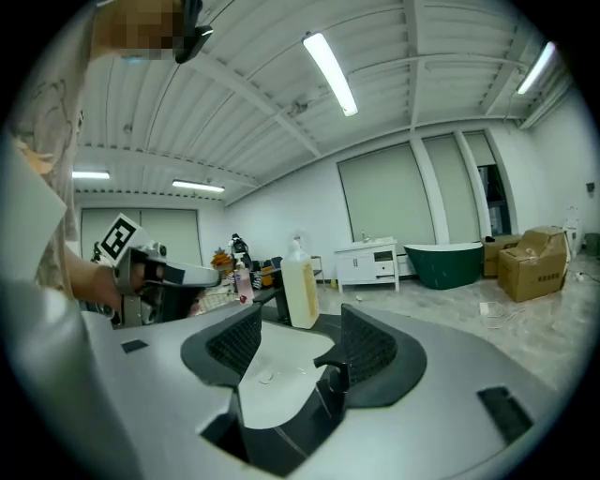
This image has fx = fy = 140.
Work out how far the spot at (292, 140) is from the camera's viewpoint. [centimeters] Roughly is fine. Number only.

244

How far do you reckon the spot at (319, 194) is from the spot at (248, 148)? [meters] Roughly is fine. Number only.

1.78

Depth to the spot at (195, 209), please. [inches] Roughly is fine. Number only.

159

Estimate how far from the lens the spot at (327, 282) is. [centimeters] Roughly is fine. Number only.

307

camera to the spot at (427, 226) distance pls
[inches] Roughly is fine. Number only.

83

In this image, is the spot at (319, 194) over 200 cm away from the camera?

yes

